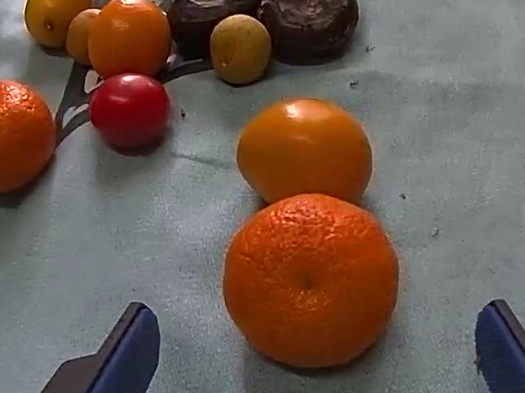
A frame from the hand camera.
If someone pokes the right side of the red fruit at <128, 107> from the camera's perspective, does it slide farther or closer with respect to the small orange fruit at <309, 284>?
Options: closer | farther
farther
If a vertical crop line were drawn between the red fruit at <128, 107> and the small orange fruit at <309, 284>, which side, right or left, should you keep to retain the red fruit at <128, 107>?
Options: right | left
left
